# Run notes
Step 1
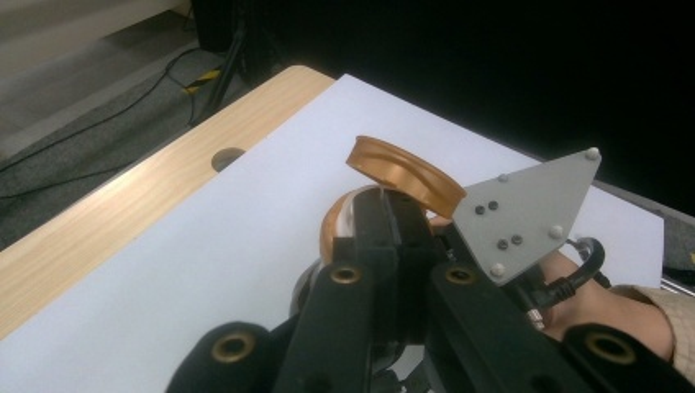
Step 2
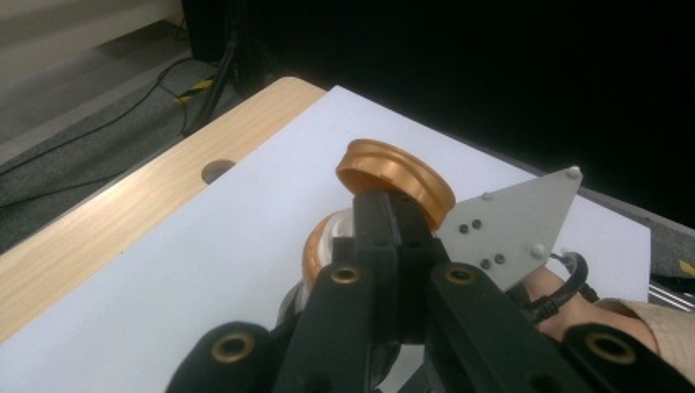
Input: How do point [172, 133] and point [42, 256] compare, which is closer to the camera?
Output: Point [42, 256]
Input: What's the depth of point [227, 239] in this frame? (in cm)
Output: About 38.5 cm
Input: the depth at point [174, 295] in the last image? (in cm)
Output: About 33.9 cm
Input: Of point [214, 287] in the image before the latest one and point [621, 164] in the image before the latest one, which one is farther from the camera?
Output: Point [621, 164] in the image before the latest one
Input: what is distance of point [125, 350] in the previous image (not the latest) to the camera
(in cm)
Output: About 29.9 cm
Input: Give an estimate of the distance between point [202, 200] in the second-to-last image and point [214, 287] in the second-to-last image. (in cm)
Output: About 11.0 cm
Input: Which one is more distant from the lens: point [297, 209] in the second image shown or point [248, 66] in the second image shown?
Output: Point [248, 66] in the second image shown
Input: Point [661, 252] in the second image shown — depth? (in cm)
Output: About 135.6 cm
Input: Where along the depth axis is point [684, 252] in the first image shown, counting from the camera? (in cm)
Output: About 131.9 cm
